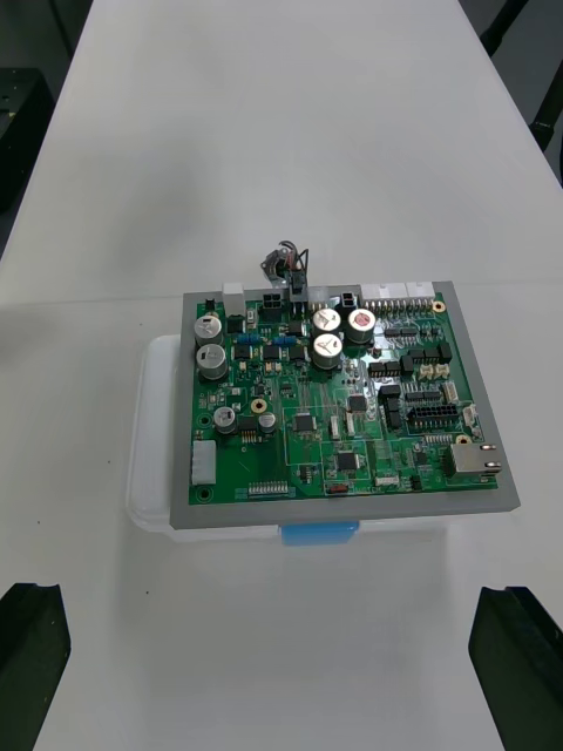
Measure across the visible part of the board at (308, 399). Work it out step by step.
True size ~ 16.9 cm
Edges: (193, 403), (471, 395)
Apparent size = sqrt((471 - 193)**2 + (403 - 395)**2) = 278 px
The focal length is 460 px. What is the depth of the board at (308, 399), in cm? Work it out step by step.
Depth = focal length * true size / apparent size = 460 * 16.9 / 278 = 28.0 cm
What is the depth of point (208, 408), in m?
0.280
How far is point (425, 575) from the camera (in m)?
0.365
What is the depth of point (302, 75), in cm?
74.5
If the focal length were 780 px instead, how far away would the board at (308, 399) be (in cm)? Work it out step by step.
Depth = focal length * true size / apparent size = 780 * 16.9 / 278 = 47.4 cm
